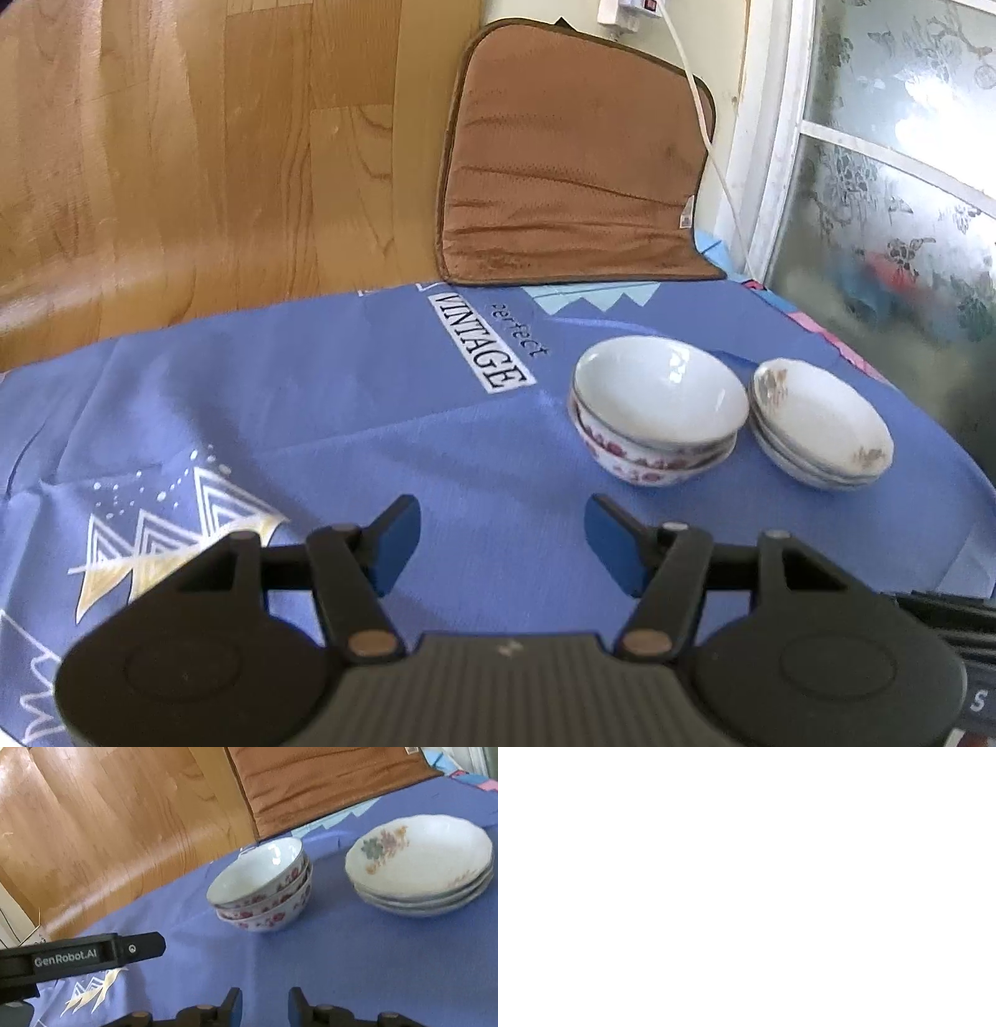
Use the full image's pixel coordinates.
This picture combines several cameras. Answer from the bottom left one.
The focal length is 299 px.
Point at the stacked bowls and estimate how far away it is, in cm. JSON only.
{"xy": [262, 892], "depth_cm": 21.2}
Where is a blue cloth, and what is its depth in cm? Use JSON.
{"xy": [391, 987], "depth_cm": 15.4}
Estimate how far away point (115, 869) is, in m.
0.629
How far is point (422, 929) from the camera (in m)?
0.168
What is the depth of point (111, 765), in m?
0.503
